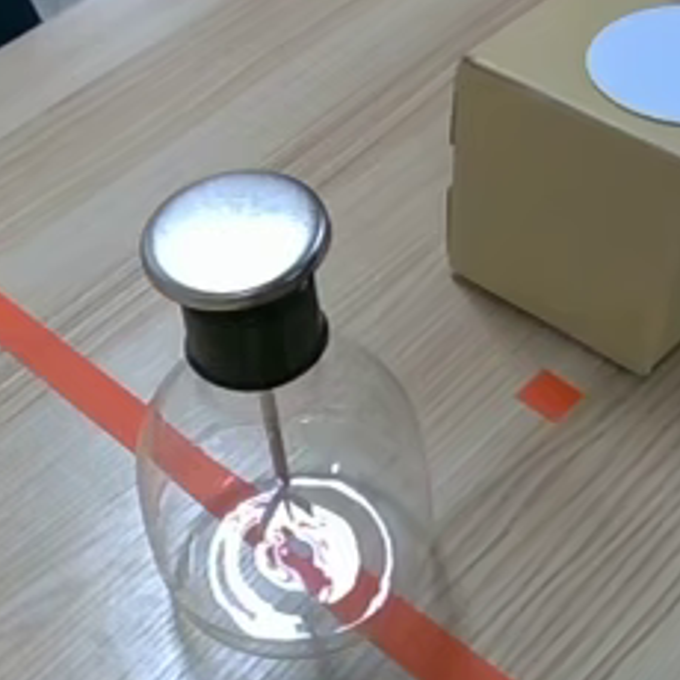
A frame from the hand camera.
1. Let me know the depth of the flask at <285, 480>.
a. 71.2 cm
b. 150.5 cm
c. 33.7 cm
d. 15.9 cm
c. 33.7 cm
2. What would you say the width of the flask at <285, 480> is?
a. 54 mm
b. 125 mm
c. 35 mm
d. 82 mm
d. 82 mm
